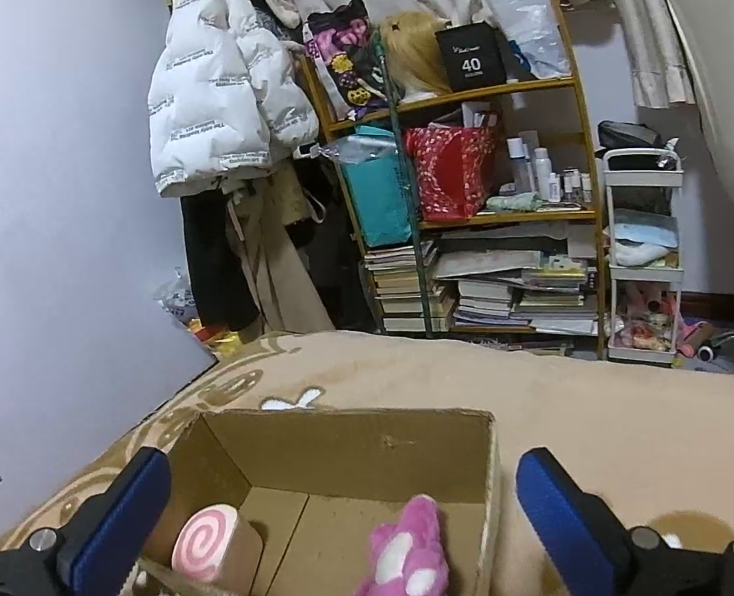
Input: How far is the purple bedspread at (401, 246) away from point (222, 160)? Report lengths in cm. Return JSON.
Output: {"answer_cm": null}
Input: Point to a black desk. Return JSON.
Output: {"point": null}
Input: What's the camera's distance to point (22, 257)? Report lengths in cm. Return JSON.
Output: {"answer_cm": 88.8}
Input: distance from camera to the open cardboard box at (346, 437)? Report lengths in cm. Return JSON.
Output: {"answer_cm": 28.7}
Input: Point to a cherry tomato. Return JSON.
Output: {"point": null}
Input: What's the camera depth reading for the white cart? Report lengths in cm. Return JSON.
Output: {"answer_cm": 80.5}
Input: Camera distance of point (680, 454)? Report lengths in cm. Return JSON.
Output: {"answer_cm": 26.5}
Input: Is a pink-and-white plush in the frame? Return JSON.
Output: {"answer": true}
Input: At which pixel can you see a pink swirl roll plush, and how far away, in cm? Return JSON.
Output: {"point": [206, 540], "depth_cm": 25.5}
